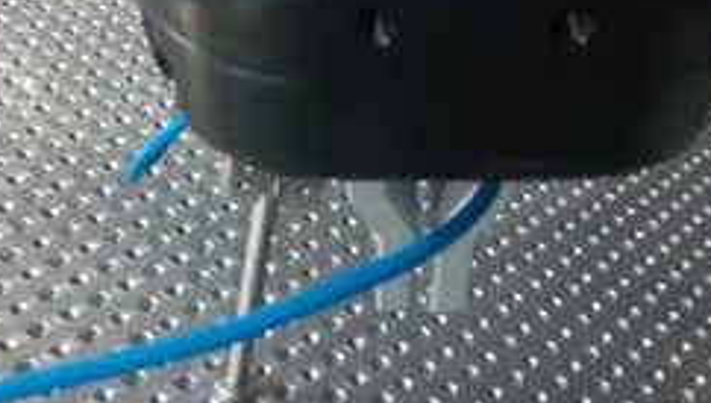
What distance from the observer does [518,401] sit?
14.83 inches

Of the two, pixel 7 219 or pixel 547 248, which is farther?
pixel 547 248

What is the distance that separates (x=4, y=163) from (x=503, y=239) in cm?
24.9

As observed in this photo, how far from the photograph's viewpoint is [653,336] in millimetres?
424

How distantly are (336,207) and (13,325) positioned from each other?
16.7 centimetres

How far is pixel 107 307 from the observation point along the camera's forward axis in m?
0.37

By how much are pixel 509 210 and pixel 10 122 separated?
26.2cm

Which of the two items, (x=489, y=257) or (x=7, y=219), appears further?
(x=489, y=257)

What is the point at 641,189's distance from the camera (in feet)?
1.71

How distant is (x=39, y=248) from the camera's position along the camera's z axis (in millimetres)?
390

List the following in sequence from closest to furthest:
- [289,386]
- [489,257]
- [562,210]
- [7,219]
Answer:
1. [289,386]
2. [7,219]
3. [489,257]
4. [562,210]

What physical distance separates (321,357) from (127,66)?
9.05 inches

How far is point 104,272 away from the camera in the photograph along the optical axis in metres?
0.40

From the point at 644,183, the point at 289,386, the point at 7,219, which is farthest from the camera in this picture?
the point at 644,183

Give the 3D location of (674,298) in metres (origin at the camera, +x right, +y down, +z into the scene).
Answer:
(0.160, 0.049, 0.449)

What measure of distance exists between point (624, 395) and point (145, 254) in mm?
222

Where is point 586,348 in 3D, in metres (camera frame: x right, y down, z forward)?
(0.107, 0.068, 0.411)

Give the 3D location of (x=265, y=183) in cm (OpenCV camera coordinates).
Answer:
(-2.8, -0.6, 28.1)

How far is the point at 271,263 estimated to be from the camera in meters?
0.41

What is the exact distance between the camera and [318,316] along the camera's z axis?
391mm

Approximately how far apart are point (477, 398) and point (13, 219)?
0.22 metres

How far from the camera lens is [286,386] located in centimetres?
35.9
